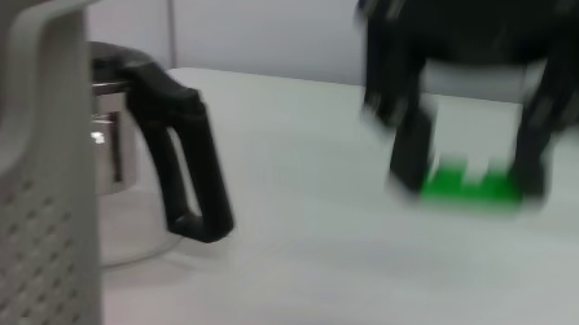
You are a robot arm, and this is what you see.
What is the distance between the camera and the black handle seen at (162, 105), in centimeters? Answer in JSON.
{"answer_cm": 44.1}
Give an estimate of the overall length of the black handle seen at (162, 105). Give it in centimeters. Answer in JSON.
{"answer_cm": 11.1}
